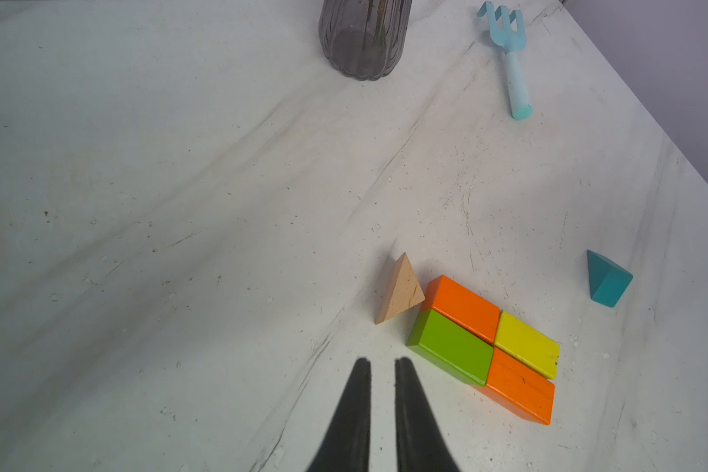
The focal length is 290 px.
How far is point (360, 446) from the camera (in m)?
0.062
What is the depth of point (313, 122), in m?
0.312
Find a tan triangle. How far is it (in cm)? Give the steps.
Position in the image: (403, 293)
Opposite edges: (387, 287), (424, 299)
Apparent span = √((424 − 387)² + (299 − 287)²) = 39 px
Real span ≈ 3.2 cm
Distance = focal length × real span / apparent span = 290 × 3.2 / 39 = 23.8 cm
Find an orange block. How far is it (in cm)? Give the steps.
Position in the image: (449, 298)
Opposite edges: (456, 323), (471, 292)
Apparent span = √((471 − 456)² + (323 − 292)²) = 34 px
Real span ≈ 2.8 cm
Distance = focal length × real span / apparent span = 290 × 2.8 / 34 = 23.9 cm
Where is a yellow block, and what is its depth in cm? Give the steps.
Position in the image: (518, 340)
Opposite edges: (497, 327), (557, 363)
Apparent span = √((557 − 497)² + (363 − 327)²) = 70 px
Real span ≈ 6.0 cm
Distance = focal length × real span / apparent span = 290 × 6.0 / 70 = 24.9 cm
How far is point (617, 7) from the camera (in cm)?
57.7
